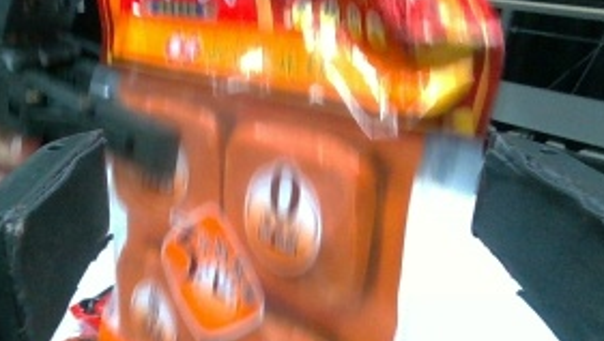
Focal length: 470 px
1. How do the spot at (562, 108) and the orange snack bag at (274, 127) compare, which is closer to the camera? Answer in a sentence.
That's the orange snack bag at (274, 127).
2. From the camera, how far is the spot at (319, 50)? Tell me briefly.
About 16.7 centimetres from the camera.
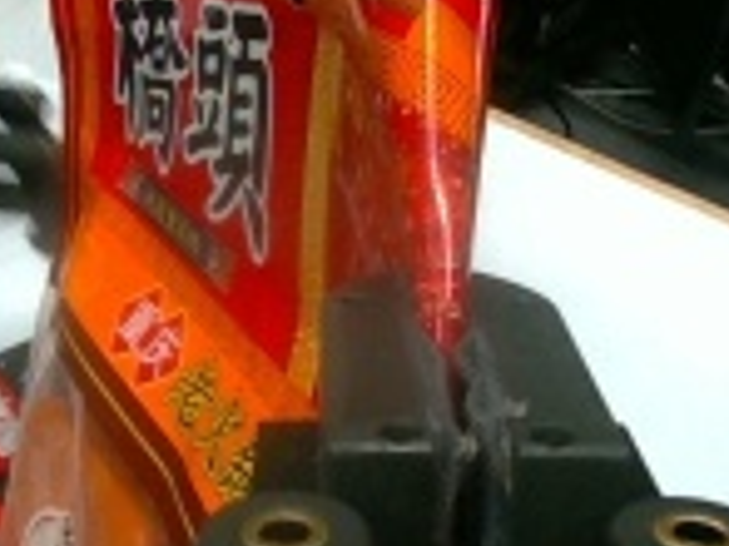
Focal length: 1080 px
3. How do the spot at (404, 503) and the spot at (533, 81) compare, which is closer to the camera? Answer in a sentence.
That's the spot at (404, 503).
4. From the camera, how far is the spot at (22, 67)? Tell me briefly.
About 58.5 centimetres from the camera.
